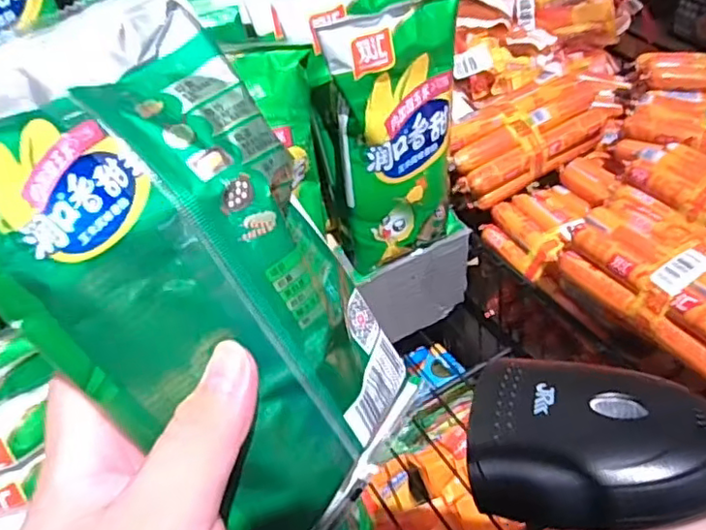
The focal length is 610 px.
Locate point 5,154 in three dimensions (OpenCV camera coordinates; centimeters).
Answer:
(-8.5, -2.7, 17.0)

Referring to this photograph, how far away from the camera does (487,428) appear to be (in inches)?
7.54

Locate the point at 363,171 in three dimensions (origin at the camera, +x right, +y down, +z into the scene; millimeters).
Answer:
(11, -65, 445)

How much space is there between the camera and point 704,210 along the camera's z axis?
407 millimetres

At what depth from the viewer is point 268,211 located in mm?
200

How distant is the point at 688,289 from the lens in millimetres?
353

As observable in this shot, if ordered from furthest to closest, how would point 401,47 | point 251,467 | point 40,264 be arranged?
point 401,47
point 251,467
point 40,264

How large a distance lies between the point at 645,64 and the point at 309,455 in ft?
1.750

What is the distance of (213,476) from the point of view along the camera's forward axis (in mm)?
178

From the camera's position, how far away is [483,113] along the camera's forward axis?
0.531 meters

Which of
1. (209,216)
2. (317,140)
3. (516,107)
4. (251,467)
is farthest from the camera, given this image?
(516,107)

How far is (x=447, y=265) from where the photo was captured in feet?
1.791

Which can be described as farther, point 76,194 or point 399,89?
point 399,89

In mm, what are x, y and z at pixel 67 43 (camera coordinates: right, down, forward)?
(-81, -63, 198)

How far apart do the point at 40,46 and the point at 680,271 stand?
34.8 centimetres

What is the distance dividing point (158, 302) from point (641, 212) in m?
0.351

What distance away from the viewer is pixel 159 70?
0.684 feet

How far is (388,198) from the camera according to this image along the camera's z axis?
1.504 ft

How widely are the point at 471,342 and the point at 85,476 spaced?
49.4 centimetres

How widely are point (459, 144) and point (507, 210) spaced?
0.070 metres

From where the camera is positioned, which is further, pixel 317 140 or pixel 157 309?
pixel 317 140

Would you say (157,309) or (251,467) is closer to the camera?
(157,309)

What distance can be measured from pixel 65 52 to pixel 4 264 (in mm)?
68
